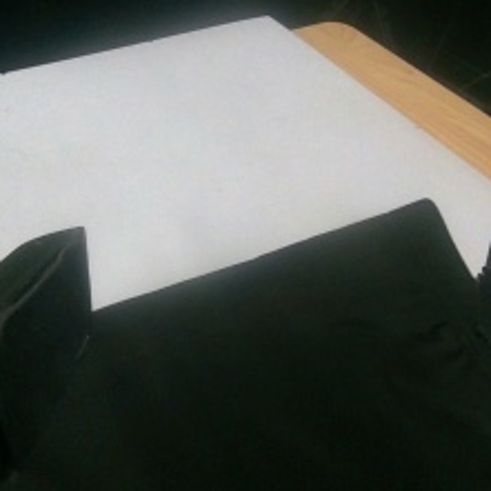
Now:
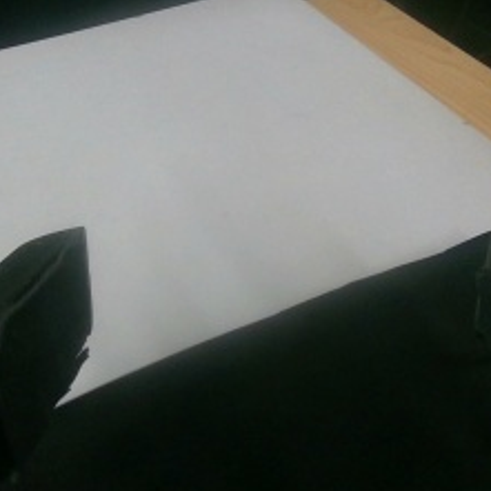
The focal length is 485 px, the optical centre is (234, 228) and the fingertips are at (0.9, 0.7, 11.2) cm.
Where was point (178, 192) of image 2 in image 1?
[184, 175]
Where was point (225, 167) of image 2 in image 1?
[221, 157]
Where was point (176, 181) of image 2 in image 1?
[183, 167]
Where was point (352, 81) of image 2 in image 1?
[325, 93]
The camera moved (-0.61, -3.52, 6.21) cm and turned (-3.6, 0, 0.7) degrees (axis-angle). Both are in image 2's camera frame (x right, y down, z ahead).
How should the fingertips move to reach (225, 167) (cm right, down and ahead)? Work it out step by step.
Match in image 1: (221, 157)
Lens distortion: small
Without the rotation = (221, 157) rotated by (3.6, 0, -0.7) degrees = (220, 126)
Disparity in y = 126 - 167 = -41 px
Pixels from centre = 126 - 228 = -102 px
Depth = (focal length * move down - pixels from centre * move ahead) / disparity = (485 * (-3.52) - (-102) * 6.21) / (-41) = (-1707.2 - (-633.42)) / (-41) = -1073.78 / (-41) = 26.2 cm
Right of the camera = (x - centre x) * depth / focal length = (225 - 234) * 26.2 / 485 = -0.5 cm
Down from the camera = (y - centre y) * depth / focal length = (167 - 228) * 26.2 / 485 = -3.3 cm
From the fingertips = (right, down, depth) - fingertips = (-0.5, -3.3, 26.2) - (0.9, 0.7, 11.2) = (-1.4, -4.0, 15.0) cm
Between the fingers? no
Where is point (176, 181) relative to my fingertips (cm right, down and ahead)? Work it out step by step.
Match in image 1: (183, 167)
Lens distortion: small
Without the rotation = (183, 167) rotated by (3.6, 0, -0.7) degrees = (182, 136)
Disparity in y = 136 - 181 = -45 px
Pixels from centre = 136 - 228 = -92 px
Depth = (focal length * move down - pixels from centre * move ahead) / disparity = (485 * (-3.52) - (-92) * 6.21) / (-45) = (-1707.2 - (-571.32)) / (-45) = -1135.88 / (-45) = 25.2 cm
Right of the camera = (x - centre x) * depth / focal length = (176 - 234) * 25.2 / 485 = -3.0 cm
Down from the camera = (y - centre y) * depth / focal length = (181 - 228) * 25.2 / 485 = -2.4 cm
From the fingertips = (right, down, depth) - fingertips = (-3.0, -2.4, 25.2) - (0.9, 0.7, 11.2) = (-3.9, -3.1, 14.0) cm
Between the fingers? no
